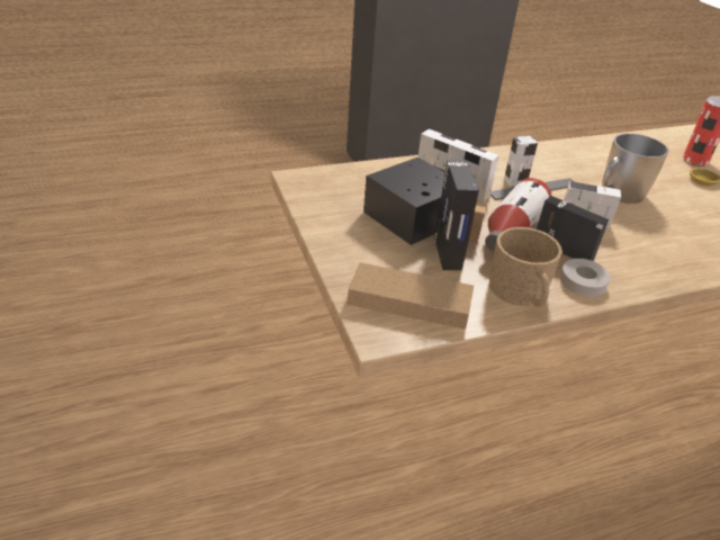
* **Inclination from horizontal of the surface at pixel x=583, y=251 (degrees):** 90
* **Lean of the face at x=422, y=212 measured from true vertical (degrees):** 1
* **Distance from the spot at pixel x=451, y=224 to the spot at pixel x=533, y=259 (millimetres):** 145
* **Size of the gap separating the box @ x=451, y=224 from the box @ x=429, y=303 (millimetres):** 56
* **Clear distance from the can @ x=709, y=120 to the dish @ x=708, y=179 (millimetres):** 33
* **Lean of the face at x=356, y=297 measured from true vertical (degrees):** 1
